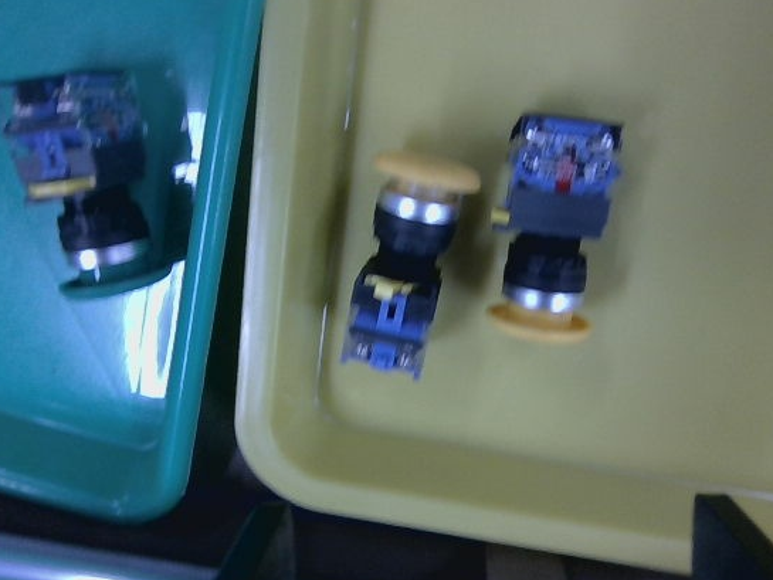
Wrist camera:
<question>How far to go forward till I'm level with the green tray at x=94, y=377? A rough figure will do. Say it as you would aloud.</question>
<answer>twelve centimetres</answer>
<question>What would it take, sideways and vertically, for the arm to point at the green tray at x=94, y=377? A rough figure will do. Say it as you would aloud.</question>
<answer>sixteen centimetres to the left; zero centimetres up</answer>
